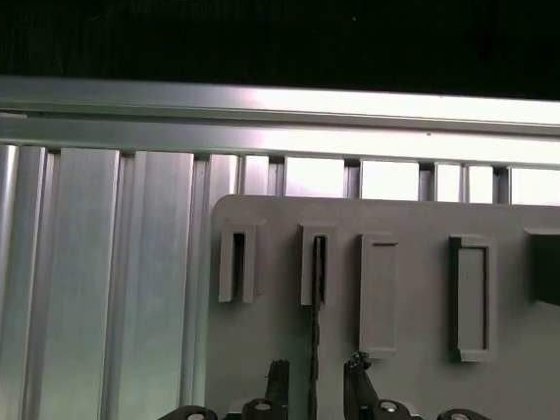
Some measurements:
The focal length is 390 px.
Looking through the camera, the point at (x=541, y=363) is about 0.19 metres away.
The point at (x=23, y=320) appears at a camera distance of 0.20 metres.
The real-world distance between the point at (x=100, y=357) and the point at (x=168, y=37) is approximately 0.97 metres.
